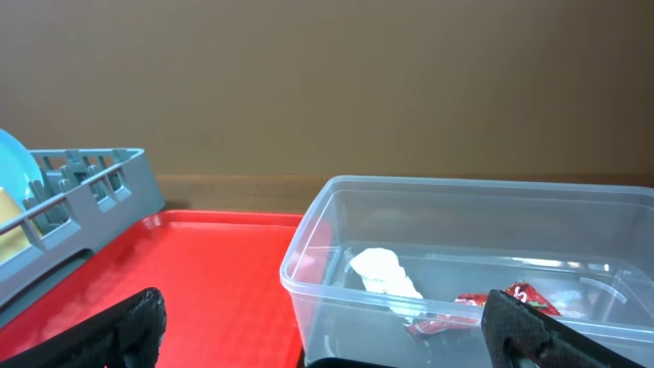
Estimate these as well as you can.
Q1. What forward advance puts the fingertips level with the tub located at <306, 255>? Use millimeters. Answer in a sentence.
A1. Projected onto the approach axis, the distance from the fingertips to the tub located at <306, 255> comes to 150 mm.

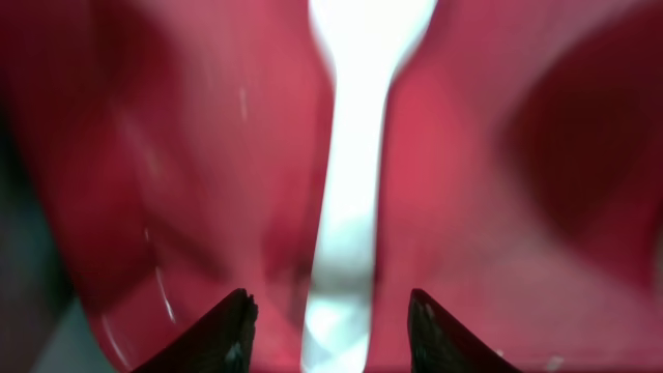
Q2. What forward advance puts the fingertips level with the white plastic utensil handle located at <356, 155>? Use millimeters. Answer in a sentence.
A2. Projected onto the approach axis, the distance from the fingertips to the white plastic utensil handle located at <356, 155> comes to 16 mm.

